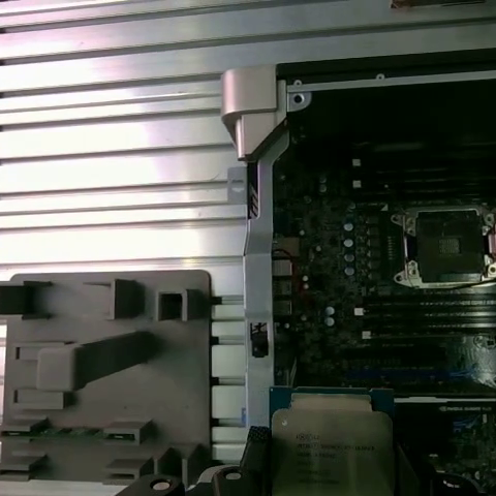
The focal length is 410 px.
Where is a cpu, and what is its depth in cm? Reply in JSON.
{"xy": [334, 446], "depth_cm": 13.8}
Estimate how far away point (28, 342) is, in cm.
41.0
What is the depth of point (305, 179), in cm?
38.5
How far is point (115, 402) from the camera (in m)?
0.401
